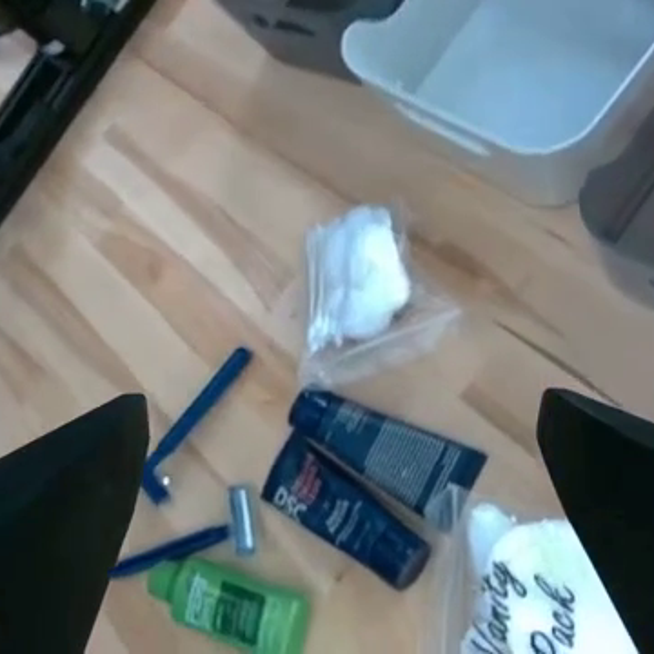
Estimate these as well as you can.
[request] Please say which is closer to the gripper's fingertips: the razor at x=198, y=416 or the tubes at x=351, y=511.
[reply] The tubes
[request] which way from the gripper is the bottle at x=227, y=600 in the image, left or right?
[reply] Left
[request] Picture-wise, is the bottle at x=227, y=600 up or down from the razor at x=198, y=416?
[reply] Down
